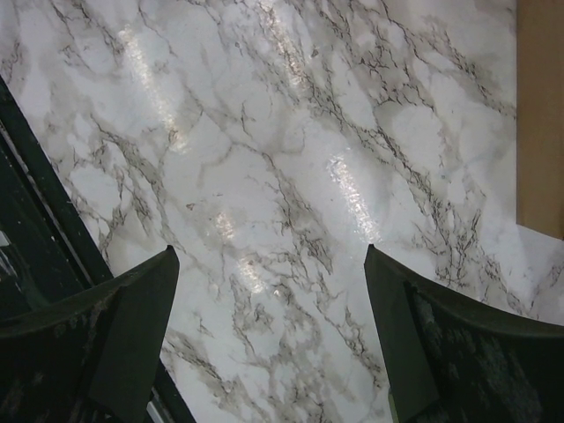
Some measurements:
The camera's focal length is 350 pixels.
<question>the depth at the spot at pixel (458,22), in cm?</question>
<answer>approximately 30cm</answer>
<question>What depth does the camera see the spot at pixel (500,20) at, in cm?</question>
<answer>approximately 30cm</answer>
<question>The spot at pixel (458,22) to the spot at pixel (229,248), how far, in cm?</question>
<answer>approximately 29cm</answer>
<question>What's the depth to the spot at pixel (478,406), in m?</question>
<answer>approximately 0.07m</answer>
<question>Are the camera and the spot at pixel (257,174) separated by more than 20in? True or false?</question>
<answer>false</answer>
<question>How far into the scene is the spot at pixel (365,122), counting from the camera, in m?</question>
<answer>approximately 0.32m</answer>
